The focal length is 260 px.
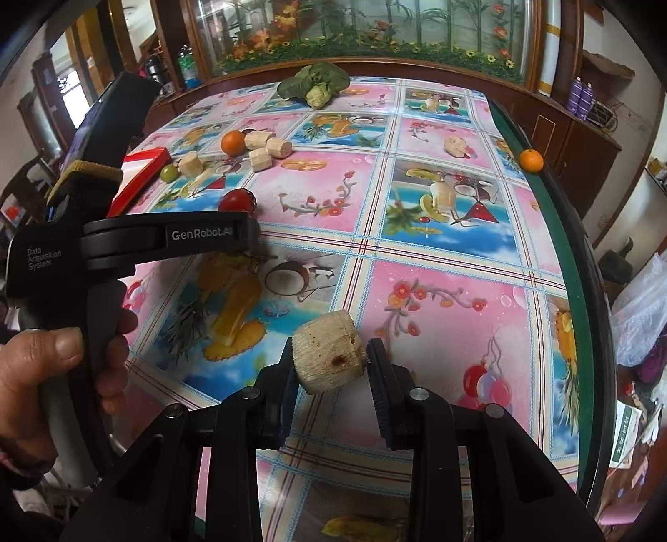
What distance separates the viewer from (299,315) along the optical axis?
163mm

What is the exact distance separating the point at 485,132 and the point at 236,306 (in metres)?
0.423

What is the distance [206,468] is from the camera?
0.340 feet

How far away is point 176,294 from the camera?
18.1 cm

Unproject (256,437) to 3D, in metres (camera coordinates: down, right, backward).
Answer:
(0.046, -0.022, -0.062)

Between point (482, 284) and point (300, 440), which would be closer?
point (300, 440)

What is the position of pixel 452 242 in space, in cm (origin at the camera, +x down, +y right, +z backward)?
(-2.9, 9.6, -18.6)

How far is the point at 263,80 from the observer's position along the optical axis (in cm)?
102.3

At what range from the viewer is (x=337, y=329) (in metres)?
0.101

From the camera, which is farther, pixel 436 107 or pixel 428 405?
pixel 436 107

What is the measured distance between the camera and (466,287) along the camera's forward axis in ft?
0.532

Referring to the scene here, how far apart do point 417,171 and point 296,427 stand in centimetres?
25.4

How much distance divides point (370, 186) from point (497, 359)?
0.184 metres

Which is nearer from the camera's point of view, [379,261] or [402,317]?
[402,317]

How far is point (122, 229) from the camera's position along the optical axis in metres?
0.066

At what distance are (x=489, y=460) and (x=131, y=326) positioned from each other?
159mm

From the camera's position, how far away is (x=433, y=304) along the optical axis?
0.158m
